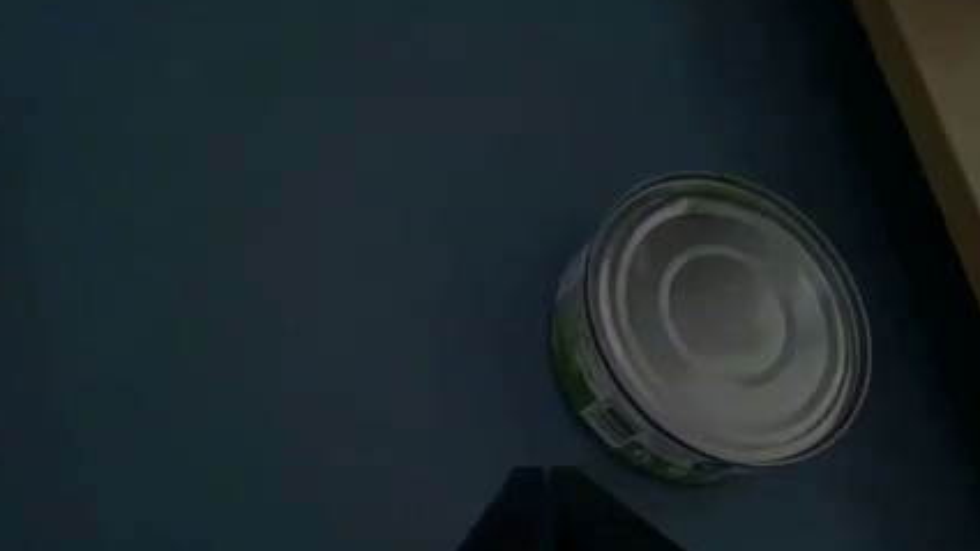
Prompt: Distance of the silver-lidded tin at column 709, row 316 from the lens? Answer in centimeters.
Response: About 20.0 centimeters

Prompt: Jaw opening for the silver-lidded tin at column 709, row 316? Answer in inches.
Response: About 3.2 inches

